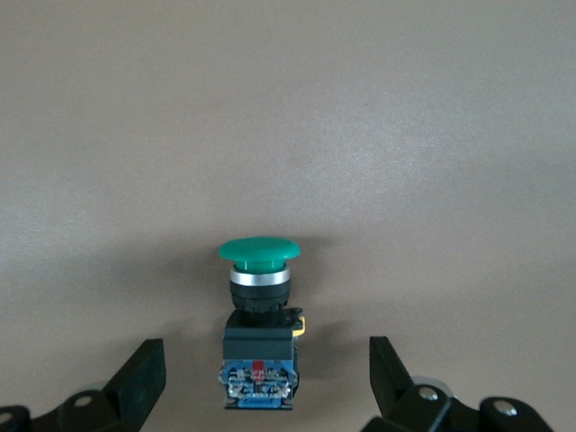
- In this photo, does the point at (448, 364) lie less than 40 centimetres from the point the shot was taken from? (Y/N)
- Y
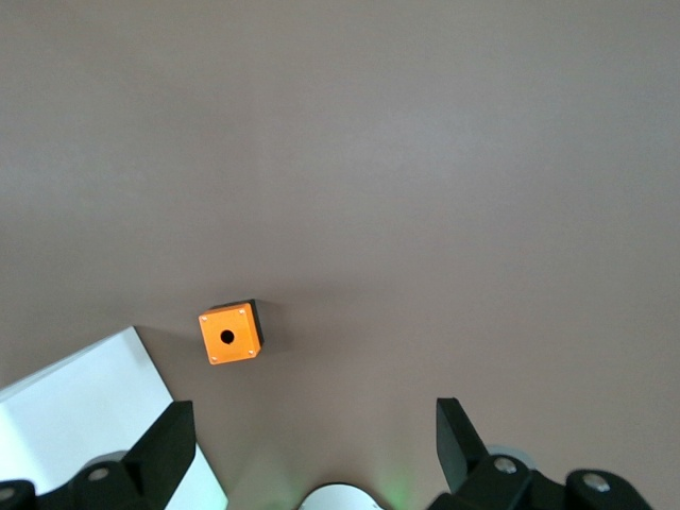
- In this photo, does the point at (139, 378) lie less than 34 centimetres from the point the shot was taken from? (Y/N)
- N
